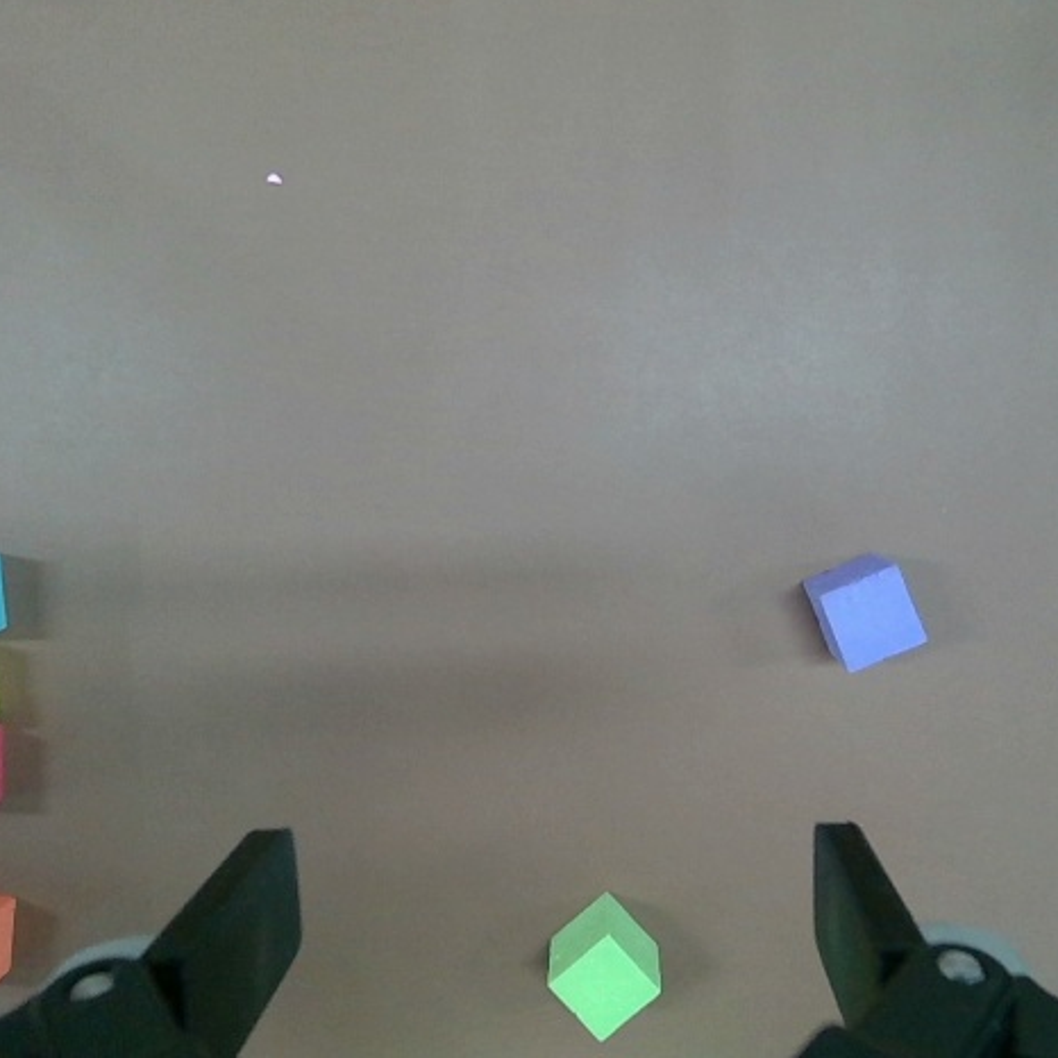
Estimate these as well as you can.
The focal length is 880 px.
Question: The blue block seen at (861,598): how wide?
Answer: roughly 2.5 in

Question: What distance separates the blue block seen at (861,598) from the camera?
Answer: roughly 23.6 in

